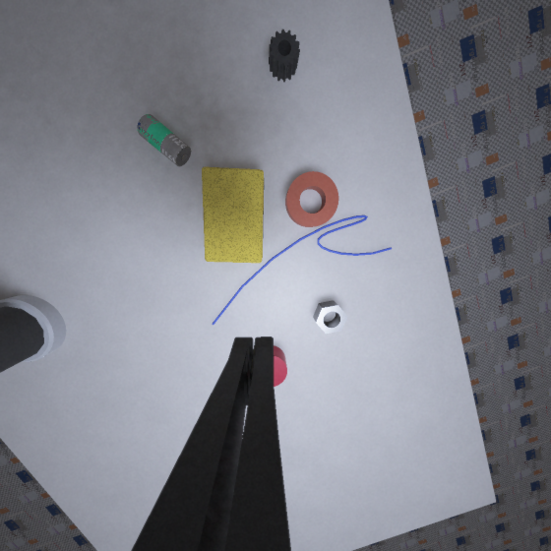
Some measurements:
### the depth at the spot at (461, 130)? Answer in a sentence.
The scene depth at the spot at (461, 130) is 1.047 m.

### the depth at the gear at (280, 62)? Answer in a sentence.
The scene depth at the gear at (280, 62) is 0.214 m.

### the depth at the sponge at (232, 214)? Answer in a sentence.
The scene depth at the sponge at (232, 214) is 0.229 m.

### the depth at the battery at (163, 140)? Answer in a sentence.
The scene depth at the battery at (163, 140) is 0.221 m.

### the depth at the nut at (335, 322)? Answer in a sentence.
The scene depth at the nut at (335, 322) is 0.290 m.

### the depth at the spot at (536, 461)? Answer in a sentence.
The scene depth at the spot at (536, 461) is 1.535 m.

